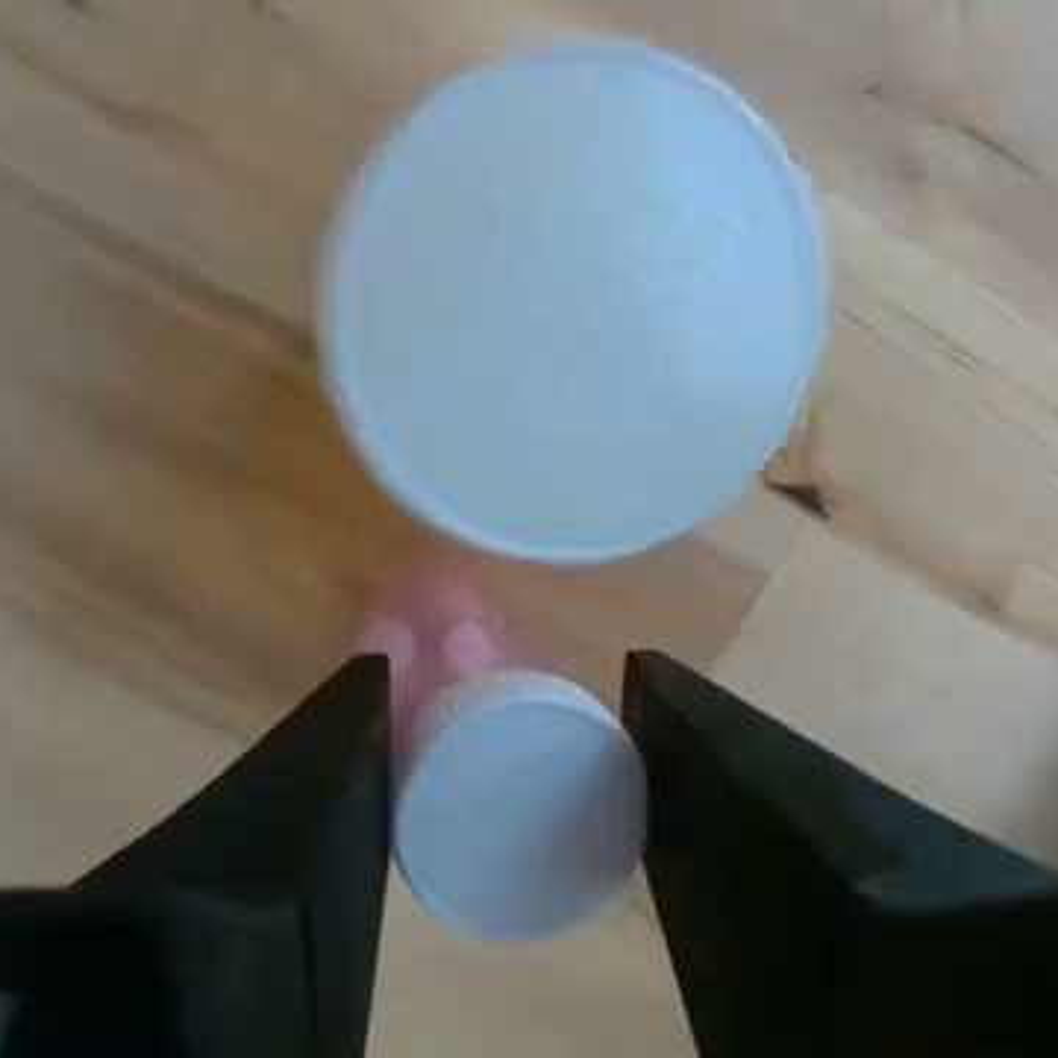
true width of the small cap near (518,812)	0.9 in
